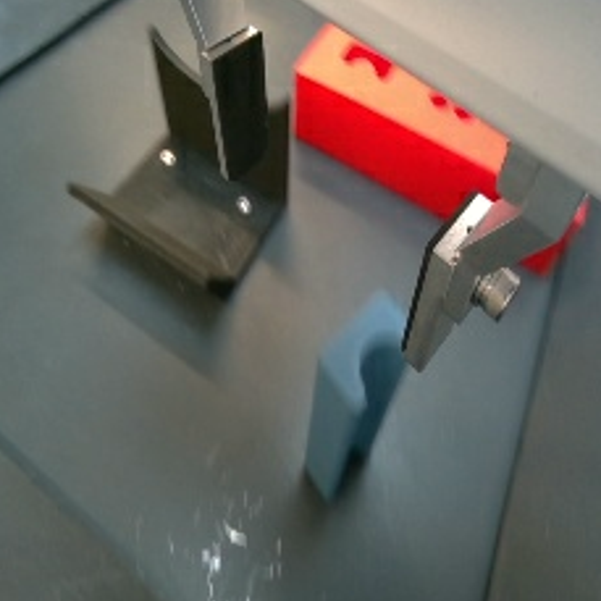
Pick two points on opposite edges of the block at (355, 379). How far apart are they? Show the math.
Real size ≈ 10.1 cm
Endpoints: (312, 478), (390, 300)
Size in pixels = √((390 - 312)² + (478 - 300)²) = 194 px
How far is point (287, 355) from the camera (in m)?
0.277
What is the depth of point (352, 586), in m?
0.220
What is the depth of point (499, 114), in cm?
7.0
